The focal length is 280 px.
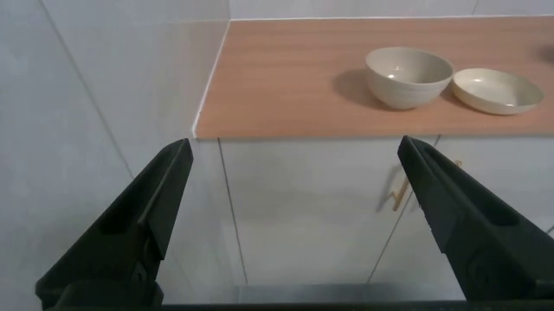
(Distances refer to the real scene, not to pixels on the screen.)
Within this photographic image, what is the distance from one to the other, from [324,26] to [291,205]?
0.506 metres

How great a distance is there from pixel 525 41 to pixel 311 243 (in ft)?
2.505

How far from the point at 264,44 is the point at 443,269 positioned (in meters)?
0.799

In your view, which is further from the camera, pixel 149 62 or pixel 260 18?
pixel 260 18

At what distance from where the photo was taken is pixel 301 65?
0.596 m

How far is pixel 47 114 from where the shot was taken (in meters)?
0.152

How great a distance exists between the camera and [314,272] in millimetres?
811

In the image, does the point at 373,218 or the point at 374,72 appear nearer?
the point at 374,72

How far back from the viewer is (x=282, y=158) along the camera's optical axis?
1.604 feet

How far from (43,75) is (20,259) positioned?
96 mm

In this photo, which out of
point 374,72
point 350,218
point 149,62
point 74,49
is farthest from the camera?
point 350,218

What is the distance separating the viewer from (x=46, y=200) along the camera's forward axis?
153 mm

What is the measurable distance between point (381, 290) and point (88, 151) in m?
0.974

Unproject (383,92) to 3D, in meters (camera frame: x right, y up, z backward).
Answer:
(0.176, 0.110, -0.459)

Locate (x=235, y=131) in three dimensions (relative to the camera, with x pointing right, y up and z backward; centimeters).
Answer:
(-6.3, 4.2, -43.3)

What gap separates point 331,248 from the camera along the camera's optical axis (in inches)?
28.19

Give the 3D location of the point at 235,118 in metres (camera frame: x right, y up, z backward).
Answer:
(-0.063, 0.063, -0.443)

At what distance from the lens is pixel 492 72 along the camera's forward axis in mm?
533

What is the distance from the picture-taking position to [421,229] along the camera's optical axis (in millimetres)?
668

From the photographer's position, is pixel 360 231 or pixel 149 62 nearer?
pixel 149 62

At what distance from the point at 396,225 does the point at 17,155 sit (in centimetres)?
67.6

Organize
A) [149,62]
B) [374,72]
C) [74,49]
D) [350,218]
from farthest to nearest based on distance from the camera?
[350,218], [374,72], [149,62], [74,49]

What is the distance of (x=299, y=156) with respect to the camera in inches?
19.20
